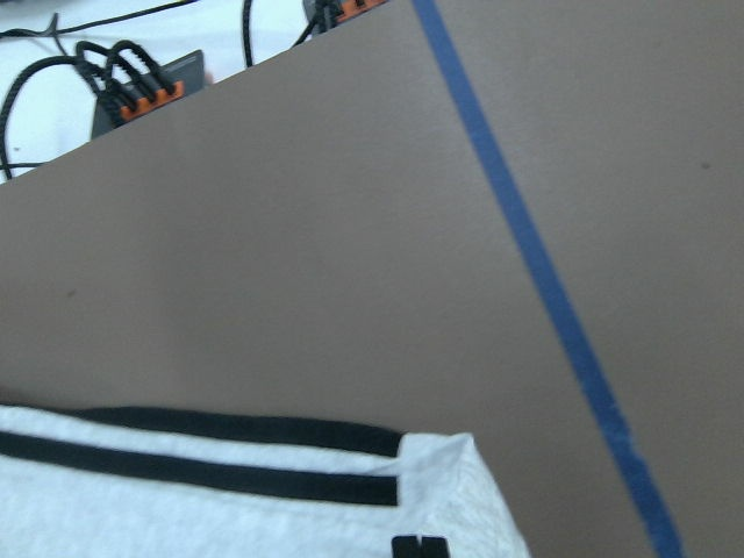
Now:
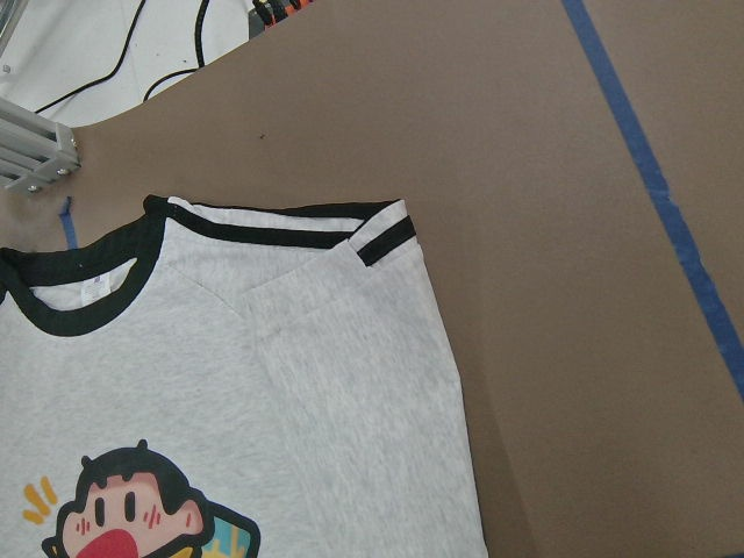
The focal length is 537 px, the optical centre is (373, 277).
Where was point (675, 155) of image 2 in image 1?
[637, 381]
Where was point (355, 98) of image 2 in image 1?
[201, 251]
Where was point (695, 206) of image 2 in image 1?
[668, 462]
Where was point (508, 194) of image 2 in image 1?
[409, 418]
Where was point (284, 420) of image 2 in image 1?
out of view
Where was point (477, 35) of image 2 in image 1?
[368, 180]
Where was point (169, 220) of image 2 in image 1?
out of view
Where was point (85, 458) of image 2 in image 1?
out of view
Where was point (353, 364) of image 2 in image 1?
out of view
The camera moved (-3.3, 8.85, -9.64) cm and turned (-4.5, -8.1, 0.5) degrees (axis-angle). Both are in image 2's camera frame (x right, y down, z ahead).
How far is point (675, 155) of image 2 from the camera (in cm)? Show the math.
In image 1: (637, 381)
Lens distortion: small
Without the rotation = (637, 381) rotated by (4.5, 8.1, -0.5) degrees = (736, 342)
Disparity in y = 342 − 155 = 187 px
Pixels from centre = 342 − 277 = 65 px
Depth = (focal length × move down − pixels from centre × move ahead) / disparity = (537 × 8.85 − 65 × (-9.64)) / 187 = (4752.45 − (-626.6)) / 187 = 5379.05 / 187 = 28.8 cm
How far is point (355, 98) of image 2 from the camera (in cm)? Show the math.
In image 1: (201, 251)
Lens distortion: small
Without the rotation = (201, 251) rotated by (4.5, 8.1, -0.5) degrees = (280, 211)
Disparity in y = 211 − 98 = 113 px
Pixels from centre = 211 − 277 = -66 px
Depth = (focal length × move down − pixels from centre × move ahead) / disparity = (537 × 8.85 − (-66) × (-9.64)) / 113 = (4752.45 − 636.24) / 113 = 4116.21 / 113 = 36.4 cm
